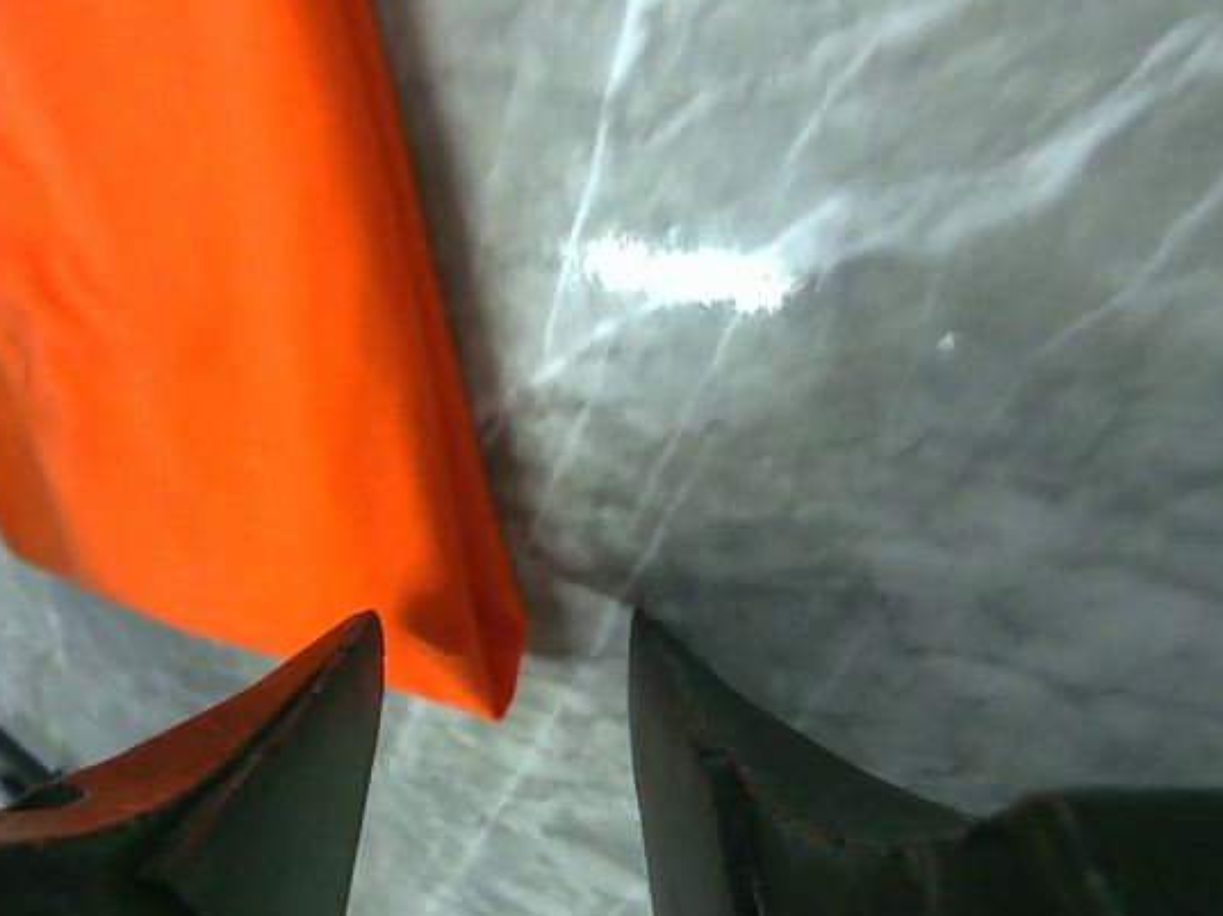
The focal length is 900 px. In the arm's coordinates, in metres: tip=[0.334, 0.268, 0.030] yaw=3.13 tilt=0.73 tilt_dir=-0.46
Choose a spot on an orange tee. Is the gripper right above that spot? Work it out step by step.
Orange tee: pixel (140, 203)
Spot straight below the gripper: (558, 592)
Offset right in the picture ≈ -0.081 m
Offset up in the picture ≈ 0.058 m
Picture right, in the arm's axes = (cos(yaw), sin(yaw)) = (cos(3.13), sin(3.13)) = (-1.000, 0.012)
Picture up, in the arm's axes = (-sin(yaw), cos(yaw)) = (-0.012, -1.000)
Move = offset right × picture right + offset up × picture up = -0.081 × (-1.000, 0.012) + 0.058 × (-0.012, -1.000) = (0.080, -0.059) m
Goal = tip + move = (0.334, 0.268) + (0.080, -0.059) = (0.414, 0.209) m
Distance to move = √(0.080² + (-0.059)²) = 0.099 m
Lined up (within 0.02 m)? 0.099 ≥ 0.02, so no
